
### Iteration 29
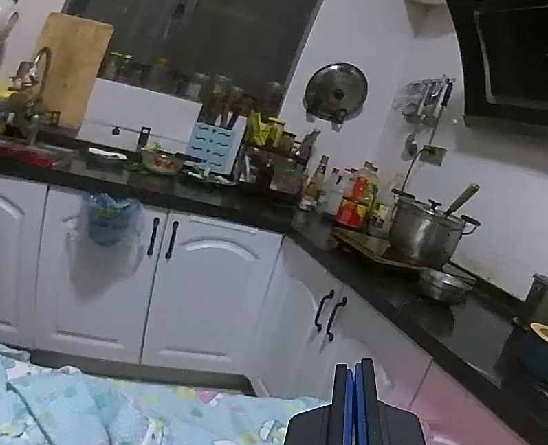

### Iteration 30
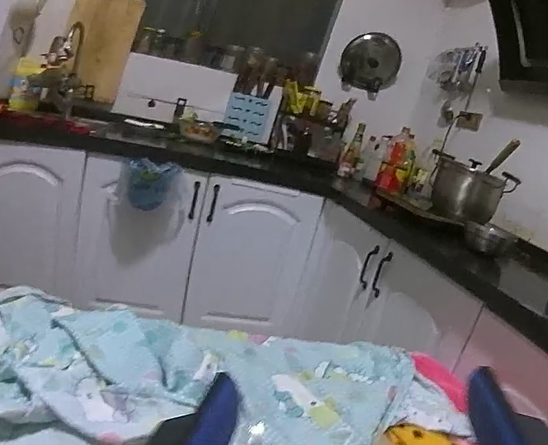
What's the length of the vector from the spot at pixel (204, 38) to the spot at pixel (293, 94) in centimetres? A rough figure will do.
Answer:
About 49 centimetres
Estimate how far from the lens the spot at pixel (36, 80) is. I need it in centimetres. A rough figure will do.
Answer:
About 146 centimetres
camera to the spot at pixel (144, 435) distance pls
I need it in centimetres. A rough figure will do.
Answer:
About 36 centimetres
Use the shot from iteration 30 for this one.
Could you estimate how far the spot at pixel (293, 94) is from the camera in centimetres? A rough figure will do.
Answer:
About 182 centimetres
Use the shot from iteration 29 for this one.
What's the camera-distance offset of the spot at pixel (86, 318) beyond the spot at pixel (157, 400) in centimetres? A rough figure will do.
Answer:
About 75 centimetres
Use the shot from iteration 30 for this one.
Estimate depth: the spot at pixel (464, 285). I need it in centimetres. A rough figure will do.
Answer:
About 75 centimetres
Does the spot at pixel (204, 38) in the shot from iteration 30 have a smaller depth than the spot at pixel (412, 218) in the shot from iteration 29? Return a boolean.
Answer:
False
